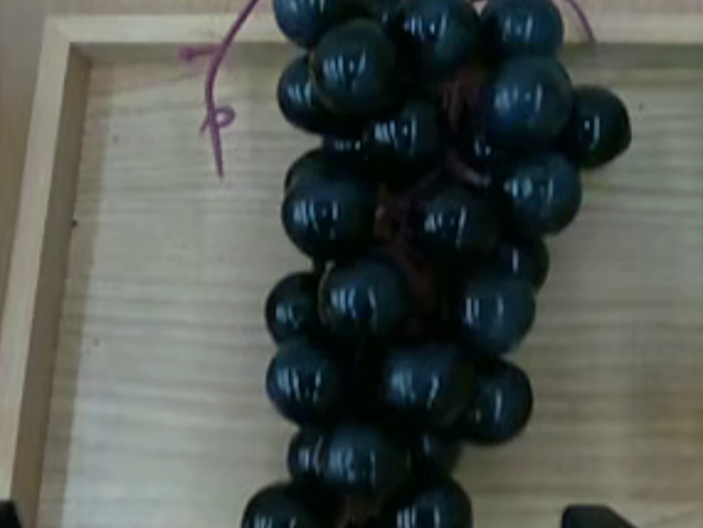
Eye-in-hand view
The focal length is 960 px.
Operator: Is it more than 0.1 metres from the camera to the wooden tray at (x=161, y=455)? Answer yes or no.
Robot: Yes
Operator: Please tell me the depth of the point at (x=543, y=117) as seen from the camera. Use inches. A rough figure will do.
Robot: Roughly 8 inches from the viewpoint.
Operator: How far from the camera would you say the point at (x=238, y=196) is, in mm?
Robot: Looks like 265 millimetres.
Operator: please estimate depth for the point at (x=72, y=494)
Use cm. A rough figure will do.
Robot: I'd estimate 25 centimetres.
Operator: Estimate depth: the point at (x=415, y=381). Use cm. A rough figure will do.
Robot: It's 20 centimetres away.
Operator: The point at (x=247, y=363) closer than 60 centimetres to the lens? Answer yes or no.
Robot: Yes
